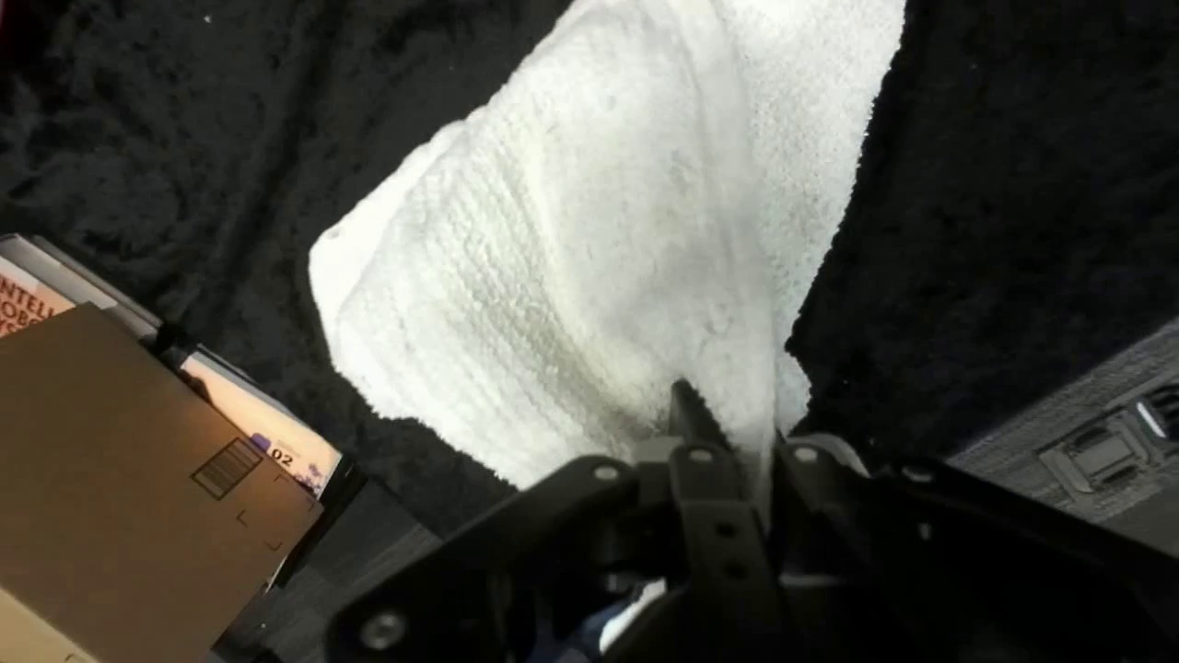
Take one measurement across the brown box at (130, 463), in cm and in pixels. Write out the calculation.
Physical span ≈ 26.3 cm
Endpoints: (18, 601), (191, 389)
Span in pixels = √((191 - 18)² + (601 - 389)²) = 274 px
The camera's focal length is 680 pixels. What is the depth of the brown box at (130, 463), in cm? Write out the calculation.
Distance from the camera = focal length · physical span / span in pixels = 680 · 26.3 / 274 = 65.3 cm
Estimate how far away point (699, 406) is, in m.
0.153
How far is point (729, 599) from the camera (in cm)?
8.3
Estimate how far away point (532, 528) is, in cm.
10.4
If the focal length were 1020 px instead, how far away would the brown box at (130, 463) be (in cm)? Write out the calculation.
Distance from the camera = focal length · physical span / span in pixels = 1020 · 26.3 / 274 = 97.9 cm
